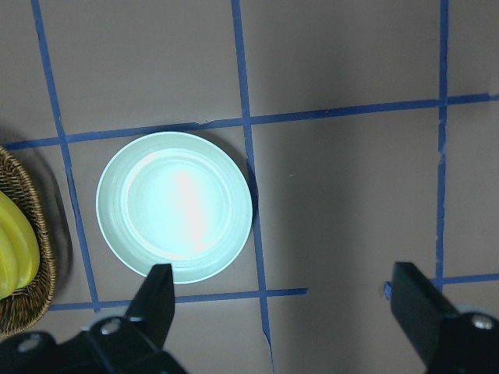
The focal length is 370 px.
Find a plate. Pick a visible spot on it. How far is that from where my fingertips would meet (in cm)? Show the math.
Where the fingertips would meet: pixel (281, 274), depth ≈ 15.9 cm
Plate: pixel (174, 199), depth ≈ 46.9 cm
Ahead = object depth - fingertip depth = 46.9 - 15.9 = 31.0 cm
Right of the fingertips ≈ -11.6 cm
Down from the fingertips ≈ -2.1 cm
Straight-line distance = sqrt(ahead^2 + right^2 + down^2) = sqrt(31.0^2 + (-11.6)^2 + (-2.1)^2) = 33.2 cm
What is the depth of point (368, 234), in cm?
47.8
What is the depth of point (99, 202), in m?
0.46
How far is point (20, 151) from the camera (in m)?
0.47
